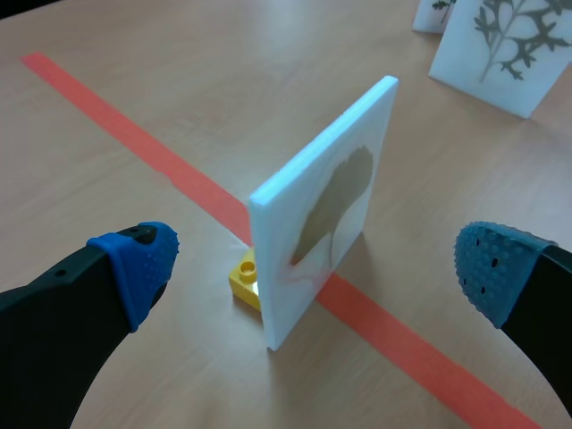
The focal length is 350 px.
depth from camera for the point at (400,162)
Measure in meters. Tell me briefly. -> I'd say 0.247 m.
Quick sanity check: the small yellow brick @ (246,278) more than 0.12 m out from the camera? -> yes
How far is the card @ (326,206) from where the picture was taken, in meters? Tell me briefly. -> Roughly 0.133 m.
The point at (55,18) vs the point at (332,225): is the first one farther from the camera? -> yes
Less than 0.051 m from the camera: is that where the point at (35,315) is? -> no
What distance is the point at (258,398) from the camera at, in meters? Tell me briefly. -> Close to 0.158 m.
